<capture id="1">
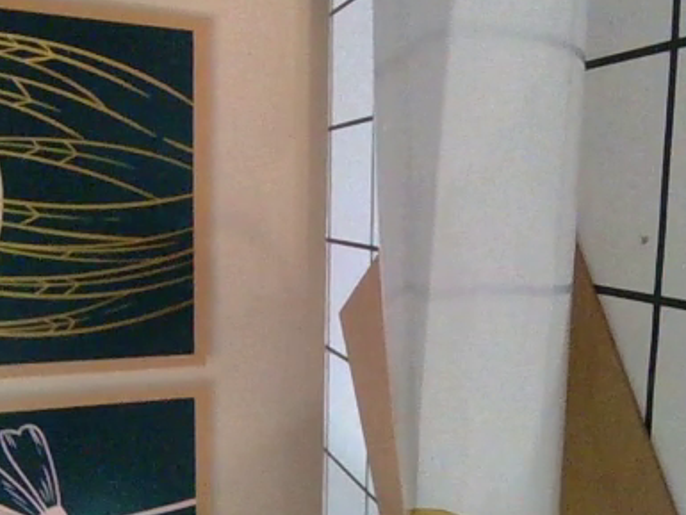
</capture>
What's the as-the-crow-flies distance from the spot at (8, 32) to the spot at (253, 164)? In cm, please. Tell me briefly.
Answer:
23.2 cm
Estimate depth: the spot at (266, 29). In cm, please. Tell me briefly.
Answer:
Looks like 69.3 cm.
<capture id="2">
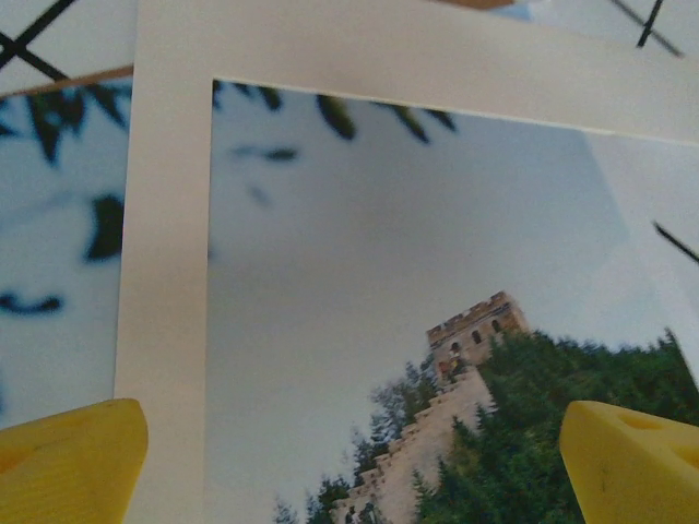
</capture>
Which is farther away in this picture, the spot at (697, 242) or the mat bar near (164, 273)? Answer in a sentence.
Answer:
The spot at (697, 242) is further.
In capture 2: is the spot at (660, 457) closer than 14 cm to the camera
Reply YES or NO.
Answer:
YES.
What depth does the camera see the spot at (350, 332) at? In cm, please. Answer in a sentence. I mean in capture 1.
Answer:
It's 58.7 cm away.
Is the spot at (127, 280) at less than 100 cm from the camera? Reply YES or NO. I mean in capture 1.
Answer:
YES.
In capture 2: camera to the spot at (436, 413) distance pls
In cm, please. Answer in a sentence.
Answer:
The depth is 15.1 cm.
